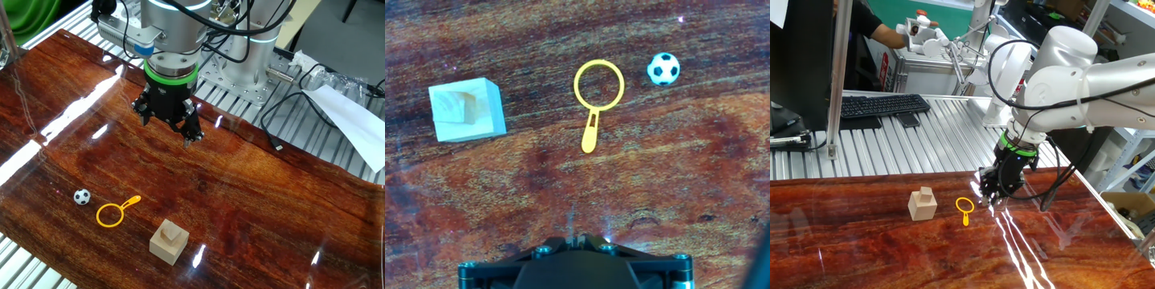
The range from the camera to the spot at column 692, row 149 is 41.9 cm.
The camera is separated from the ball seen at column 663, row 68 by 38.8 cm.
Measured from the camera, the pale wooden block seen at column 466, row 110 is 34.9 cm away.
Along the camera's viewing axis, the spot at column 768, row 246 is 41.5 cm out.
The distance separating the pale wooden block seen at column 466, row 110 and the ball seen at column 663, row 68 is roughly 20.7 cm.
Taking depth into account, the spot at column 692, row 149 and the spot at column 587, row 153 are 12.1 cm apart.
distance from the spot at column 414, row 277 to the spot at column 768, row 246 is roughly 41.4 cm
